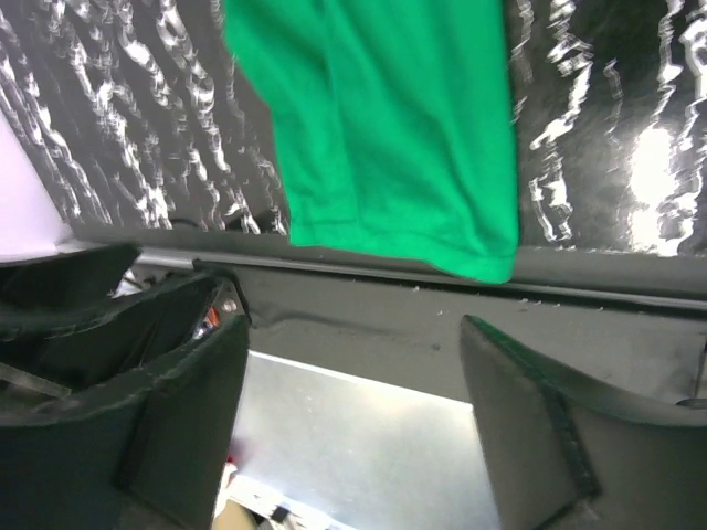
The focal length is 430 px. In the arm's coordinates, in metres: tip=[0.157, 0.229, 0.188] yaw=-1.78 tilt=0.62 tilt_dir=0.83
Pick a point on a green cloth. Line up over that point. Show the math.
Green cloth: pixel (387, 93)
Where the gripper would land: (494, 175)
Error right in the image ≈ -0.071 m
Error up in the image ≈ 0.043 m
Image right, in the arm's axes = (cos(yaw), sin(yaw)) = (cos(-1.78), sin(-1.78)) = (-0.208, -0.978)
Image up, in the arm's axes = (-sin(yaw), cos(yaw)) = (0.978, -0.208)
Move = error right * image right + error up * image up = -0.071 * (-0.208, -0.978) + 0.043 * (0.978, -0.208) = (0.057, 0.060) m
New position = tip + move = (0.157, 0.229) + (0.057, 0.060) = (0.214, 0.289) m
Length of the move = sqrt(0.057^2 + 0.060^2) = 0.083 m
Already lined up (within 0.02 m)? 0.083 >= 0.02, so no
